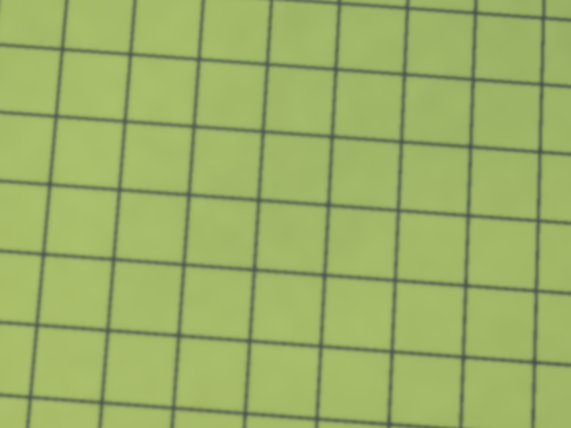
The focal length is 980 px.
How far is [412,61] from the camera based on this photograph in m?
0.19

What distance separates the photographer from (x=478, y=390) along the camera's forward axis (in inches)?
7.21

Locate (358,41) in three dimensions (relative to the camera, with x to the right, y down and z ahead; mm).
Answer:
(14, -33, 188)

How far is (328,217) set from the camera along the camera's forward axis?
0.602 feet

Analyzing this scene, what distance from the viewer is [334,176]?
0.18m

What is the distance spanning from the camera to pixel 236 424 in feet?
0.58

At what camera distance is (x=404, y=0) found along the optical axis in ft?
0.62

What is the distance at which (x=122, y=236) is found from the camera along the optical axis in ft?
0.59

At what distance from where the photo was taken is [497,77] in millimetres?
190

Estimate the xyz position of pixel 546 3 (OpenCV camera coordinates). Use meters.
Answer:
(0.050, -0.040, 0.193)

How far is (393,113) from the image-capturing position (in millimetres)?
187
